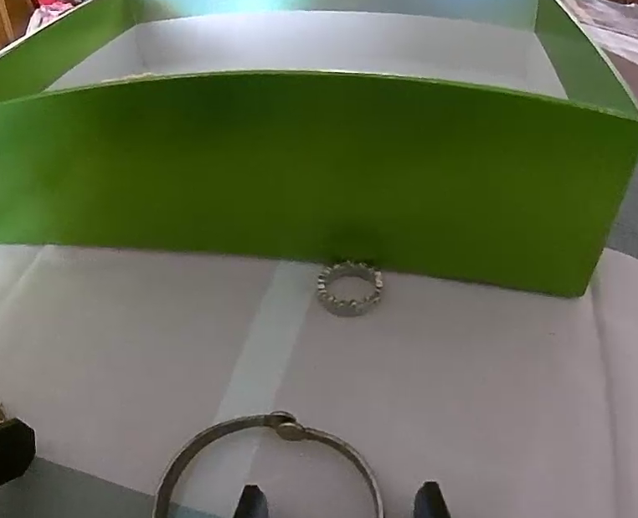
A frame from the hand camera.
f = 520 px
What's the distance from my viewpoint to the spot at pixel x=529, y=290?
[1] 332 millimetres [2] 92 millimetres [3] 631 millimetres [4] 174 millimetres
[4] 174 millimetres
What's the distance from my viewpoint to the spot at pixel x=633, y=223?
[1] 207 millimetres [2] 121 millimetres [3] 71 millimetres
[1] 207 millimetres
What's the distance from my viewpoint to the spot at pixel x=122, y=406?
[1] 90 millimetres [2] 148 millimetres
[2] 148 millimetres
